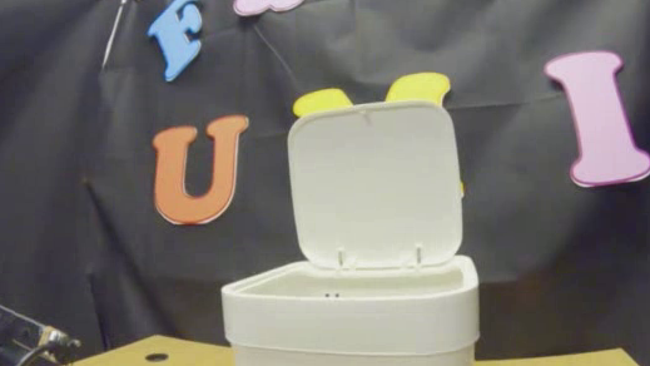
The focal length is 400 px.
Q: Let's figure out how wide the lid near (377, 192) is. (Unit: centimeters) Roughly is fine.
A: 19 cm
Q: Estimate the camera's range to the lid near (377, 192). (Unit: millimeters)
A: 442 mm
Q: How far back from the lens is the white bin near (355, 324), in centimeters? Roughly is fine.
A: 25 cm
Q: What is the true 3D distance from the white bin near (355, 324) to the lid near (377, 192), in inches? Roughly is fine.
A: 9 in
